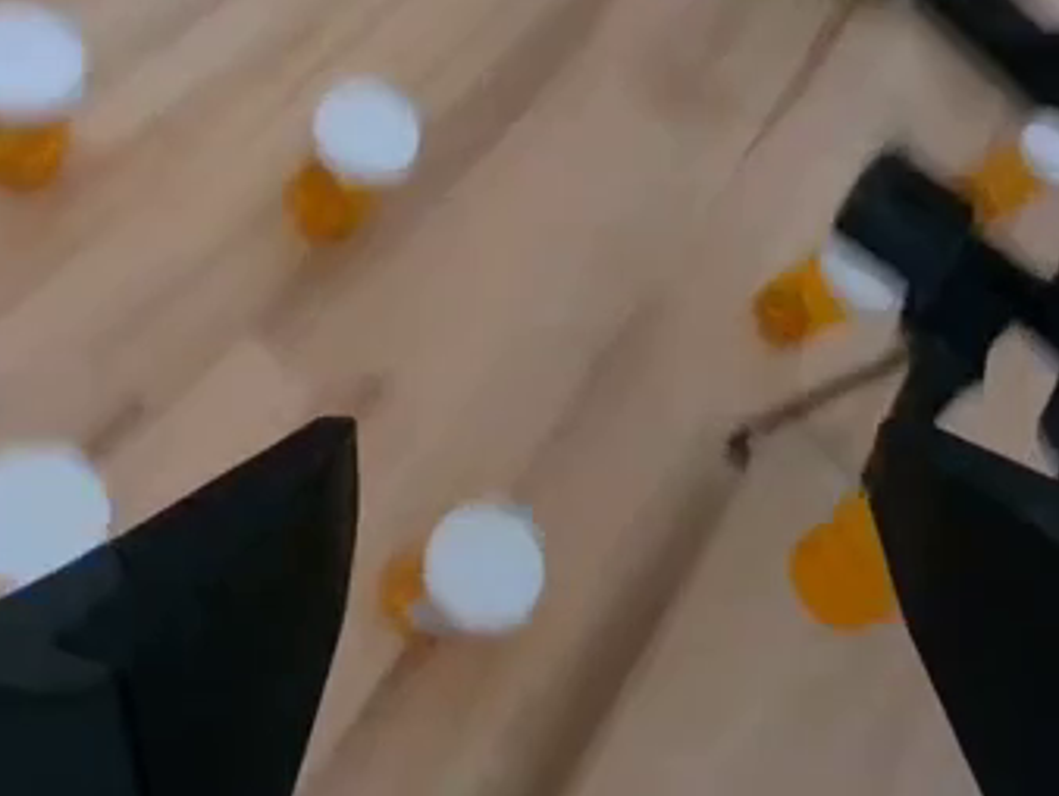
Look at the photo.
(1) If only the right half of the picture were kept, would the white-capped orange bottle at x=14, y=48 be cropped out?
Solution: Yes.
(2) Pushing the white-capped orange bottle at x=14, y=48 leftward: does that bring it nearer the image centre?
Solution: No.
(3) Does the cap at x=368, y=123 appear somewhere other than right of the photo's centre?
Solution: Yes.
